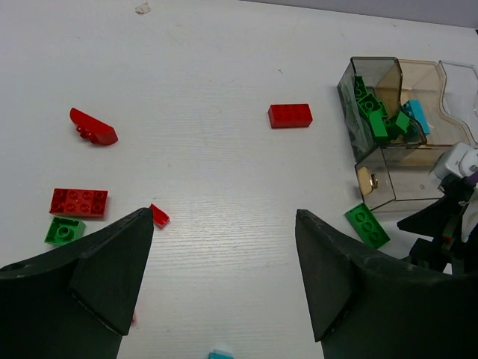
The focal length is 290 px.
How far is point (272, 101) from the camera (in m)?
0.48
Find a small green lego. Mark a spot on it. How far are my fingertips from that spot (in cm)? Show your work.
Where the fingertips would meet: at (222, 215), depth ~ 14.9 cm
Small green lego: at (367, 227), depth ~ 41.6 cm
Ahead = object depth - fingertip depth = 41.6 - 14.9 = 26.7 cm
Right of the fingertips ~ 19.7 cm
Down from the fingertips ~ 4.8 cm
Straight-line distance = sqrt(ahead**2 + right**2 + down**2) = sqrt(26.7**2 + 19.7**2 + 4.8**2) = 33.5 cm
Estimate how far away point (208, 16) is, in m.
0.53
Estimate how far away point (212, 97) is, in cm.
46.6
